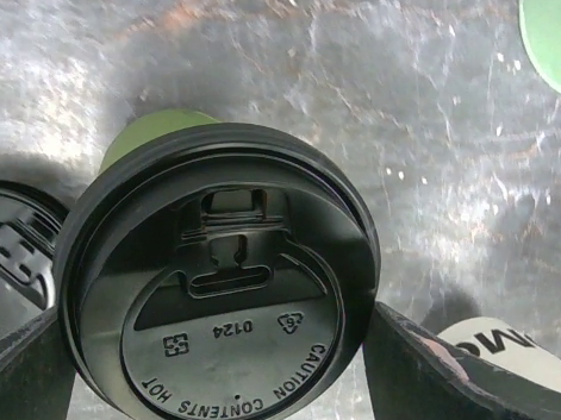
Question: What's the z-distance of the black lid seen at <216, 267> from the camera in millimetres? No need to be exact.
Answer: about 124 mm

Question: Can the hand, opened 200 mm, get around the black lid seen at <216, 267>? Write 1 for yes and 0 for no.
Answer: 1

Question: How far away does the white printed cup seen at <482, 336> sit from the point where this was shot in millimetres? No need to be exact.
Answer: about 289 mm

